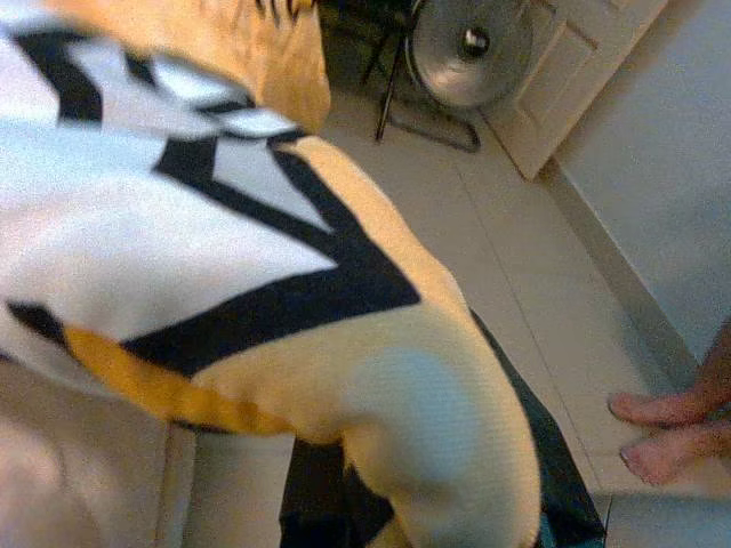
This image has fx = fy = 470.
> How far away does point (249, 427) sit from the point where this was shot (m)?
around 0.061 m
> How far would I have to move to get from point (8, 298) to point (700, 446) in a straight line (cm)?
around 117.4 cm
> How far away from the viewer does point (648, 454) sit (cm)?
around 91.5 cm
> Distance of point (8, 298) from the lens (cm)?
around 6.1 cm
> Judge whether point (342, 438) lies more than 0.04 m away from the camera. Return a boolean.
true
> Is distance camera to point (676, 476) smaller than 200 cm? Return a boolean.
true
